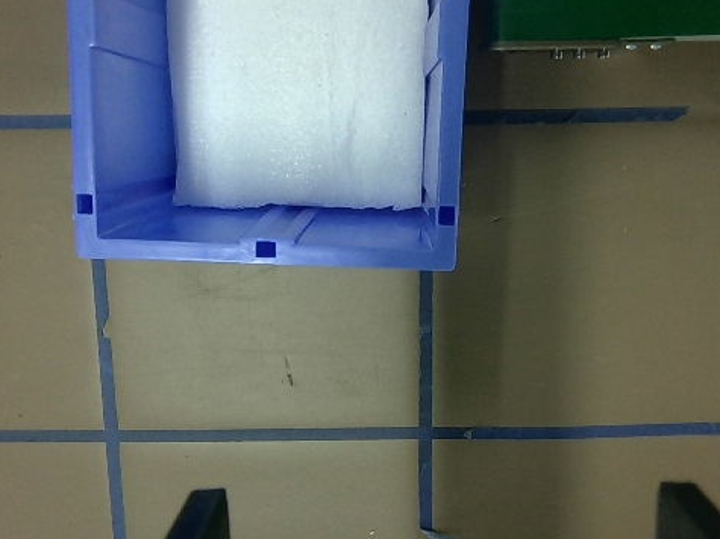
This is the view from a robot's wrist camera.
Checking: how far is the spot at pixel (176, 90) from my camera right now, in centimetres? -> 46.1 centimetres
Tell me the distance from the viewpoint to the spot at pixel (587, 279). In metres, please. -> 0.514 metres
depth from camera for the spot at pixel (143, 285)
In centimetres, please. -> 52.6 centimetres
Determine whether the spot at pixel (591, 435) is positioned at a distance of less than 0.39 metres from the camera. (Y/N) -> N
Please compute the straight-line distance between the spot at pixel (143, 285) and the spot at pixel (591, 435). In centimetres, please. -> 35.9 centimetres
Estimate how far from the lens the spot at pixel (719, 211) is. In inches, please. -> 19.7 inches
